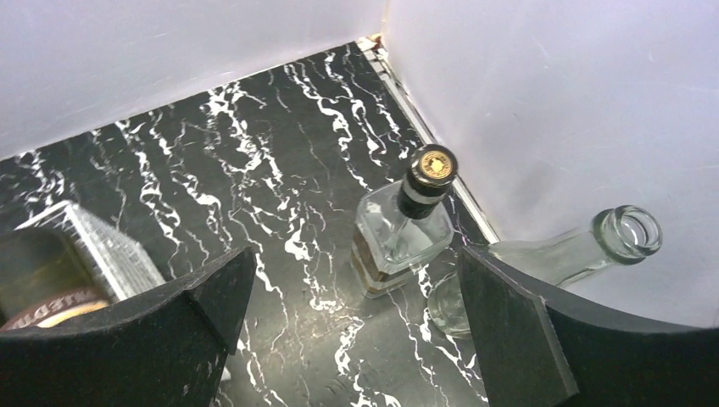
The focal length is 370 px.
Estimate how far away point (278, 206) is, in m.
0.499
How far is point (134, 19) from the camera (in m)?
0.434
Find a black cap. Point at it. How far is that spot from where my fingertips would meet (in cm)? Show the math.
Where the fingertips would meet: pixel (355, 254), depth ≈ 14.9 cm
Black cap: pixel (430, 175), depth ≈ 21.6 cm
Ahead = object depth - fingertip depth = 21.6 - 14.9 = 6.7 cm
Right of the fingertips ≈ 4.3 cm
Down from the fingertips ≈ -3.8 cm
Total distance = sqrt(ahead^2 + right^2 + down^2) = sqrt(6.7^2 + 4.3^2 + (-3.8)^2) = 8.8 cm
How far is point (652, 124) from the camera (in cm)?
28.5
